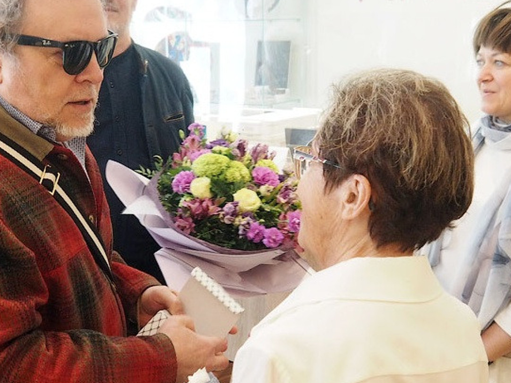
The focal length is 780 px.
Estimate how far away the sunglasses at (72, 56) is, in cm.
118.5
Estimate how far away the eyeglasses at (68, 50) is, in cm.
118.5
